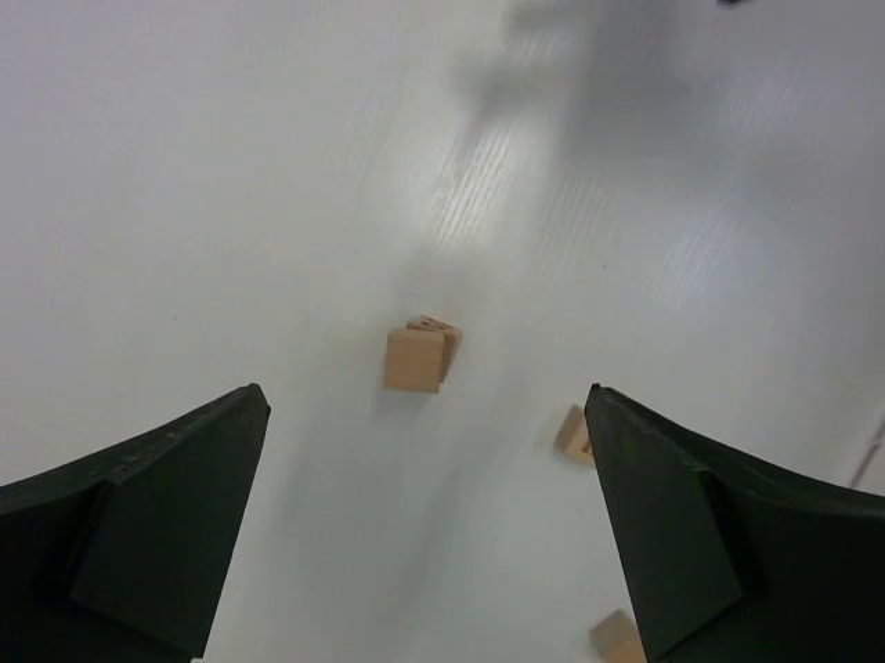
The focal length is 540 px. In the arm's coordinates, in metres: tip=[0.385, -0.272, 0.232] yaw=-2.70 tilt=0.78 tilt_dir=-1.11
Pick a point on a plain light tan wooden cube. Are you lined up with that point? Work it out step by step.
Plain light tan wooden cube: at (412, 362)
Going straight down, the gripper lands at: (440, 343)
Error right in the image: about -0.015 m
Error up in the image: about -0.009 m
Image right, in the arm's axes = (cos(yaw), sin(yaw)) = (cos(-2.70), sin(-2.70)) = (-0.904, -0.427)
Image up, in the arm's axes = (-sin(yaw), cos(yaw)) = (0.427, -0.904)
Move = error right * image right + error up * image up = -0.015 * (-0.904, -0.427) + (-0.009) * (0.427, -0.904) = (0.010, 0.015) m
Goal = tip + move = (0.385, -0.272) + (0.010, 0.015) = (0.395, -0.257) m
Distance to move = sqrt(0.010^2 + 0.015^2) = 0.018 m
Lined up (within 0.02 m)? 0.018 < 0.02, so yes
